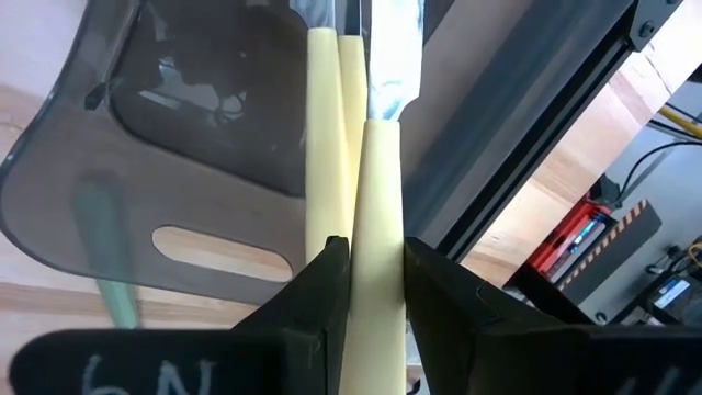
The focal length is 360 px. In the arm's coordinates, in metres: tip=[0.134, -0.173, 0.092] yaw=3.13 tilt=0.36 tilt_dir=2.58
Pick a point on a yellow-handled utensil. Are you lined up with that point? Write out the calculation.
Yellow-handled utensil: at (377, 165)
Spot straight below the gripper: (355, 209)
Error right in the image ≈ 0.000 m
Error up in the image ≈ 0.028 m
Image right, in the arm's axes = (cos(yaw), sin(yaw)) = (cos(3.13), sin(3.13)) = (-1.000, 0.012)
Image up, in the arm's axes = (-sin(yaw), cos(yaw)) = (-0.012, -1.000)
Move = error right × image right + error up × image up = 0.000 × (-1.000, 0.012) + 0.028 × (-0.012, -1.000) = (0.000, -0.028) m
Target = tip + move = (0.134, -0.173) + (0.000, -0.028) = (0.134, -0.201) m
Length of the move = √(0.000² + (-0.028)²) = 0.028 m
Lined up (within 0.02 m)? 0.028 ≥ 0.02, so no
